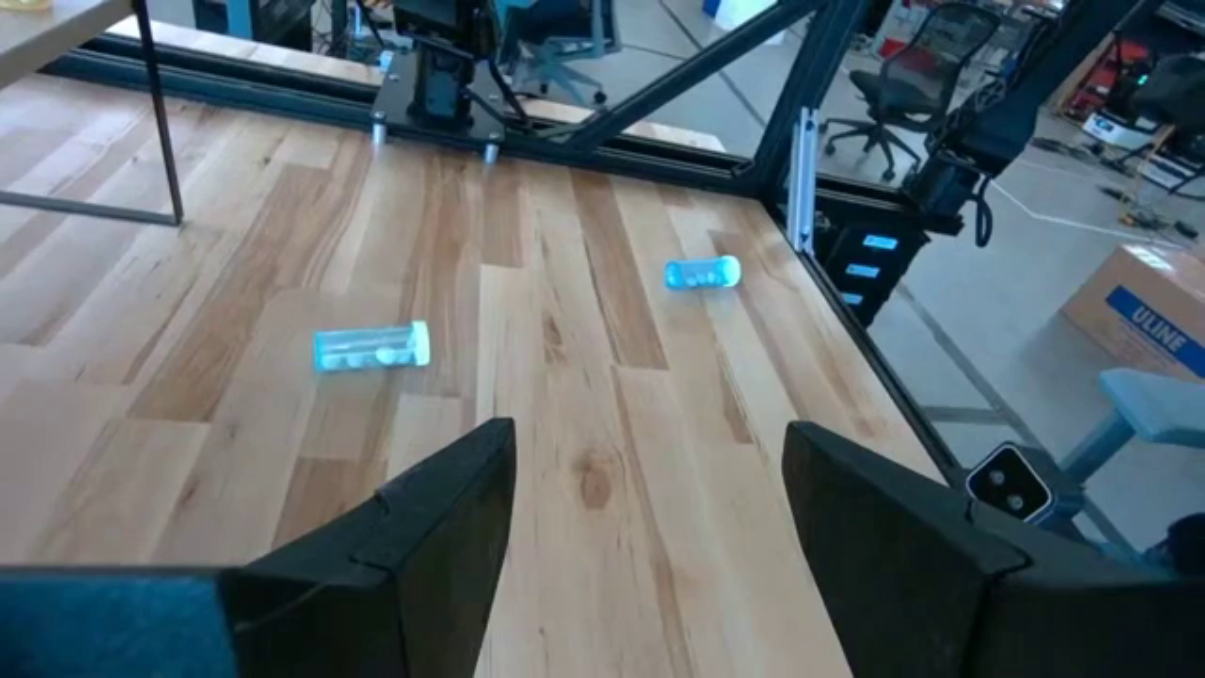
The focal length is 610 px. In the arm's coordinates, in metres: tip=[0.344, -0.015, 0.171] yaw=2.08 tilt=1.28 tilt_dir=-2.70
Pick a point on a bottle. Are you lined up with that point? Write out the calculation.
Bottle: pixel (373, 347)
Going straight down, the gripper lands: below the picture
Offset right in the picture: about -0.112 m
Offset up in the picture: about 0.207 m
Picture right, in the arm's axes = (cos(yaw), sin(yaw)) = (cos(2.08), sin(2.08)) = (-0.487, 0.873)
Picture up, in the arm's axes = (-sin(yaw), cos(yaw)) = (-0.873, -0.487)
Move = offset right * picture right + offset up * picture up = -0.112 * (-0.487, 0.873) + 0.207 * (-0.873, -0.487) = (-0.126, -0.199) m
Target = tip + move = (0.344, -0.015) + (-0.126, -0.199) = (0.218, -0.214) m
Distance to move = sqrt((-0.126)^2 + (-0.199)^2) = 0.236 m
Lined up (within 0.02 m)? 0.236 >= 0.02, so no
